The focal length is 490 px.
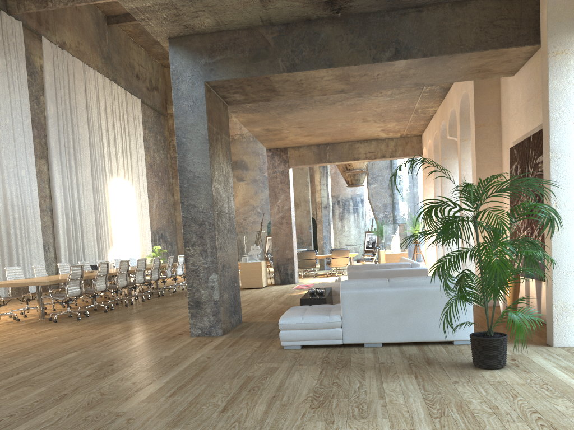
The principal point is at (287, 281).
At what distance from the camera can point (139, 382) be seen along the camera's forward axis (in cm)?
440

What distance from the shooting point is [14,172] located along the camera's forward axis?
1499 centimetres

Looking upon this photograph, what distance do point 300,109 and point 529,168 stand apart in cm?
514

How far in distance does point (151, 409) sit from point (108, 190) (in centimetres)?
1877

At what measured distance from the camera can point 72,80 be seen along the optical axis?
18.3 m

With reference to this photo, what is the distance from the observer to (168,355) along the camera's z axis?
544cm

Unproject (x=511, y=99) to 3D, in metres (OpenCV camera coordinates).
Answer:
(3.13, -2.54, 6.88)

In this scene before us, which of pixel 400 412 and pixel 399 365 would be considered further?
pixel 399 365

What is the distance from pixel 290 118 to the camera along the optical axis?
10660 millimetres

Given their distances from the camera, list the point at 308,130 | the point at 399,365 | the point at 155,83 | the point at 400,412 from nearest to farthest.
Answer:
the point at 400,412, the point at 399,365, the point at 308,130, the point at 155,83

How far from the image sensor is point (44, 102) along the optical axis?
55.4 ft

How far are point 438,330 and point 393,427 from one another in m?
2.37

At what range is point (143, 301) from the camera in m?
11.6

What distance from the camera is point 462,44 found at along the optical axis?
18.9ft

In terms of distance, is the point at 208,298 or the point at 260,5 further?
the point at 208,298

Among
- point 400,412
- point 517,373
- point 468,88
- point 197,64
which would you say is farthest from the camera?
point 468,88

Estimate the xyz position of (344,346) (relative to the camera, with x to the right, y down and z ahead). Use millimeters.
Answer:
(626, 712, 5366)

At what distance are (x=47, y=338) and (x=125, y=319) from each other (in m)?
1.63

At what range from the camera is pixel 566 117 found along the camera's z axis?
461cm

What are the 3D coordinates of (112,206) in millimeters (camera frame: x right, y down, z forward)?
(-7400, -3168, 20877)

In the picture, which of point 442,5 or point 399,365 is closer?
point 399,365

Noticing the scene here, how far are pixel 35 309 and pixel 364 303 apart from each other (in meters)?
7.76

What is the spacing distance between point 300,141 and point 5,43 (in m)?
9.64
